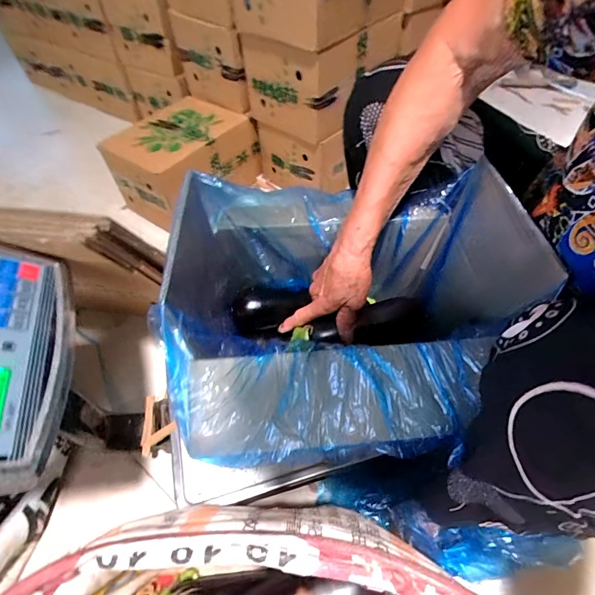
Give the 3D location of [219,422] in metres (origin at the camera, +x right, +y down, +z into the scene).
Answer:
(-0.061, 0.099, 0.273)

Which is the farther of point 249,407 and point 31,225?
point 31,225

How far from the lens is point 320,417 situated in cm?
31.1

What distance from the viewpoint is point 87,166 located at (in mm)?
1252

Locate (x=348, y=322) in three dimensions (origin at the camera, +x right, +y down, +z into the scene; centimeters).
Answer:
(6.3, 3.1, 43.1)

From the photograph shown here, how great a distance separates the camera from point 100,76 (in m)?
1.090

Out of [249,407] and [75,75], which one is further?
[75,75]

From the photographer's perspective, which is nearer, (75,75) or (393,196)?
(393,196)

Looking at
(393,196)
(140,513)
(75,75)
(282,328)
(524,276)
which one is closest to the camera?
(524,276)

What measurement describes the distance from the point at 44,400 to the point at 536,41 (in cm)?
48.7

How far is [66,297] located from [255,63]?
625mm

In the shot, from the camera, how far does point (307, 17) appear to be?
0.665 m

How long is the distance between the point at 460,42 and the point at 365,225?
174 millimetres

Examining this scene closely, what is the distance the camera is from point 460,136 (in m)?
0.400

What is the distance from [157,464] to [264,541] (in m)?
0.323

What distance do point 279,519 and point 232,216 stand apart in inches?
12.53

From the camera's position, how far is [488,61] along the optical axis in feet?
0.983

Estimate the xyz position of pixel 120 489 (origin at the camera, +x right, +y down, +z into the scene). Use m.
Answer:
(-0.276, 0.298, 0.541)

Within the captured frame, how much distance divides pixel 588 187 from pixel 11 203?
126.3 cm

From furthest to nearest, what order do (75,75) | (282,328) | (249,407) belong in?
1. (75,75)
2. (282,328)
3. (249,407)

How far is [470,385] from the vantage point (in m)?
0.308

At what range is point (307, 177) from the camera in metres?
0.865

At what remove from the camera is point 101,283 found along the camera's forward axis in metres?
0.475
